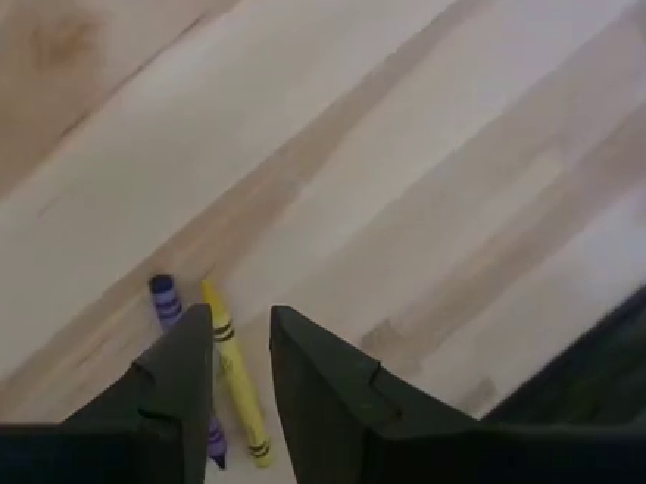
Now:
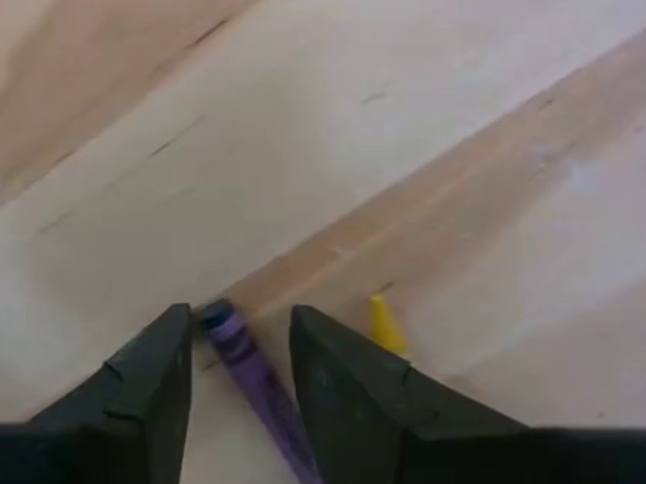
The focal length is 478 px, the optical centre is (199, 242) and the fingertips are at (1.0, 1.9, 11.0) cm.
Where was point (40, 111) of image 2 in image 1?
out of view
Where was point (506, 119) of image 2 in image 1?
[269, 160]
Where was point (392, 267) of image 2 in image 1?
[212, 257]
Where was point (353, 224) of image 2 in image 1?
[184, 235]
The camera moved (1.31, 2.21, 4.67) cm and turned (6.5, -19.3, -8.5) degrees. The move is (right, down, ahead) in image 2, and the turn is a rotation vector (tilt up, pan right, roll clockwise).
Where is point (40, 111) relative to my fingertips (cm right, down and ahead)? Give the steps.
In image 1: out of view, so can't triangulate
Estimated depth ≈ 9.8 cm
Right of the camera = (x - centre x) * depth / focal length = (40 - 199) * 9.8 / 478 = -3.3 cm
Down from the camera = (y - centre y) * depth / focal length = (111 - 242) * 9.8 / 478 = -2.7 cm
From the fingertips = (right, down, depth) - fingertips = (-3.3, -2.7, 9.8) - (1.0, 1.9, 11.0) = (-4.3, -4.6, -1.2) cm
Would the fingertips close on that exact spot? no
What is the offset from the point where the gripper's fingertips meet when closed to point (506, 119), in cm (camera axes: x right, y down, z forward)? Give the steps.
In image 1: (269, 160)
Lens distortion: small
Corrected for the turn = (269, 160) rotated by (-6.5, 19.3, 8.5) degrees = (456, 234)
Parallax in y = 234 - 119 = 115 px
Pixels from centre = 234 - 242 = -8 px
Depth = (focal length * move down - pixels from centre * move ahead) / parallax = (478 * 2.21 - (-8) * 4.67) / 115 = (1056.38 - (-37.36)) / 115 = 1093.74 / 115 = 9.5 cm
Right of the camera = (x - centre x) * depth / focal length = (506 - 199) * 9.5 / 478 = 6.1 cm
Down from the camera = (y - centre y) * depth / focal length = (119 - 242) * 9.5 / 478 = -2.4 cm
From the fingertips = (right, down, depth) - fingertips = (6.1, -2.4, 9.5) - (1.0, 1.9, 11.0) = (5.1, -4.3, -1.5) cm
Would the fingertips close on that exact spot? no
